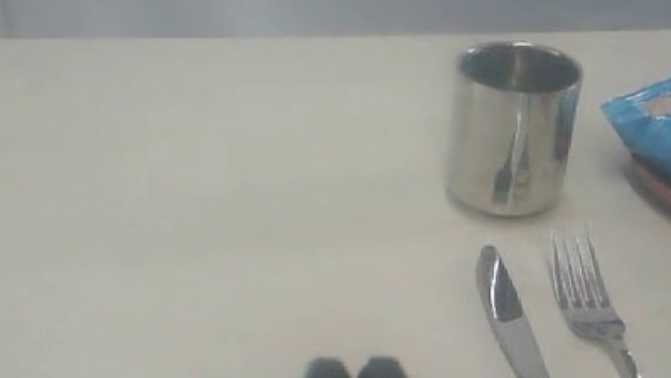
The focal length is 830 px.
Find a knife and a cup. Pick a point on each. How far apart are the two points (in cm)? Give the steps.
Knife: pixel (499, 296), depth ≈ 40.6 cm
Cup: pixel (506, 139), depth ≈ 42.9 cm
Gap across the image ≈ 7.9 cm
Depth gap = 42.9 - 40.6 = 2.3 cm
Straight-line distance = √(gap across the image² + depth gap²) = √(7.9² + 2.3²) = 8.2 cm
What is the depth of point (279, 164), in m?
0.510
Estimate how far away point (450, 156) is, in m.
0.468
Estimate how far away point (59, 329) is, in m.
0.381
